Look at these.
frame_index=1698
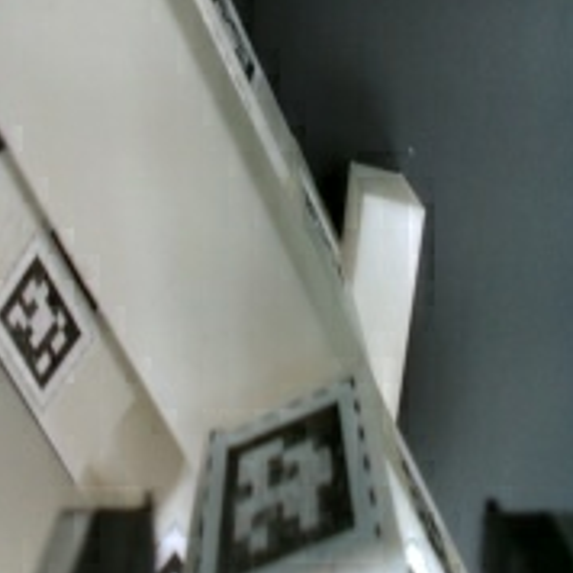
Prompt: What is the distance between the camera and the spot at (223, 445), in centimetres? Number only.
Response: 9

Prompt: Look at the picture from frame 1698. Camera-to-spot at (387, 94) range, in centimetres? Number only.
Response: 19

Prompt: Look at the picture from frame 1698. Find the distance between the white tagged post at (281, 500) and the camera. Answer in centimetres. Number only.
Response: 7

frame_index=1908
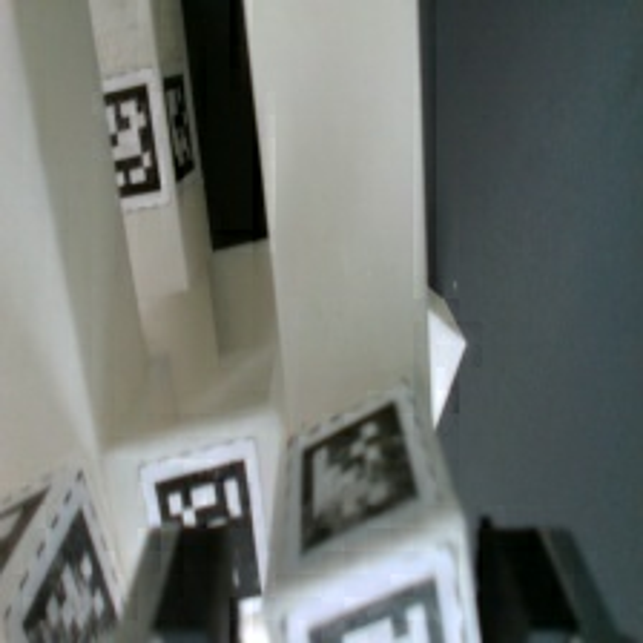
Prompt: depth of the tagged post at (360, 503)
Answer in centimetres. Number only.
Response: 7

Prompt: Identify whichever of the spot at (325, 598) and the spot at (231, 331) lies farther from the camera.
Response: spot at (231, 331)

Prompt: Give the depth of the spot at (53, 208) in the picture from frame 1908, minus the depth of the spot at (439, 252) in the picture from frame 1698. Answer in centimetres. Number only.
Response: -11

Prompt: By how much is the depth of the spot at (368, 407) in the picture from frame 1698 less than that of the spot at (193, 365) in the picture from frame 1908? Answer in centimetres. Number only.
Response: 9

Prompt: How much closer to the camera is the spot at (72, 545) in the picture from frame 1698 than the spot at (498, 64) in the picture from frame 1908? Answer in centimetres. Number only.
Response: 11

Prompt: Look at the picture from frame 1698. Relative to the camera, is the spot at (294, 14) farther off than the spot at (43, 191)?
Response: yes

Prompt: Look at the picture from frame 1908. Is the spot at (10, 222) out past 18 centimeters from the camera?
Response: no

